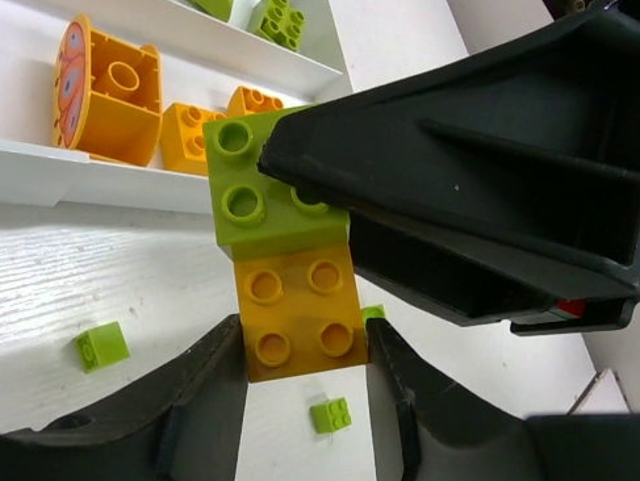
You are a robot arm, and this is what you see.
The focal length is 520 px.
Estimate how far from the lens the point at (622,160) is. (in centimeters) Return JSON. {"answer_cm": 11.4}
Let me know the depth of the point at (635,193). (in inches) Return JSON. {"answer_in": 4.2}
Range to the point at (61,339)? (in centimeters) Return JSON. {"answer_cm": 20.6}
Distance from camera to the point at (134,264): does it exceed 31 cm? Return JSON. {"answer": false}
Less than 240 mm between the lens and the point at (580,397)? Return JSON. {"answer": false}
